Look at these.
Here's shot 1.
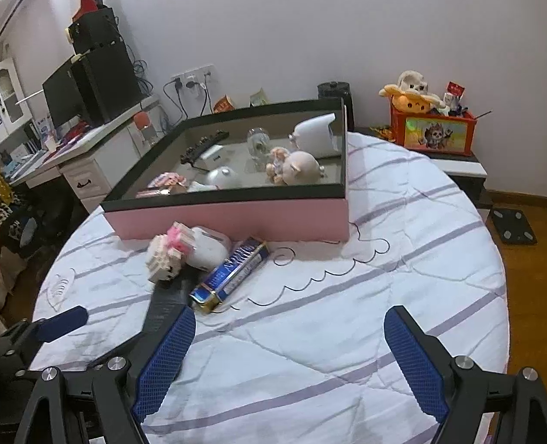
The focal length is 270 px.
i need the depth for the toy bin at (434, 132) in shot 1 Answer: 82.4 cm, roughly.
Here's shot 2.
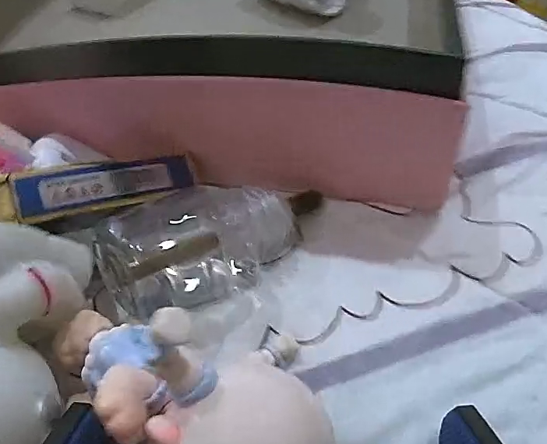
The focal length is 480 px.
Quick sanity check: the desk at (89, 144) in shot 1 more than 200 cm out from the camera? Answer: no
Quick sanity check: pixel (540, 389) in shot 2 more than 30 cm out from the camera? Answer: no
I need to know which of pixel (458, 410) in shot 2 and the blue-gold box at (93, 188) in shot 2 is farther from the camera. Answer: I'd go with the blue-gold box at (93, 188) in shot 2.
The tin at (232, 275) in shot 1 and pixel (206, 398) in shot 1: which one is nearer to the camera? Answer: The nearer one is pixel (206, 398) in shot 1.
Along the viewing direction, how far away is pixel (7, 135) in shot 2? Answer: Approximately 14.1 cm.
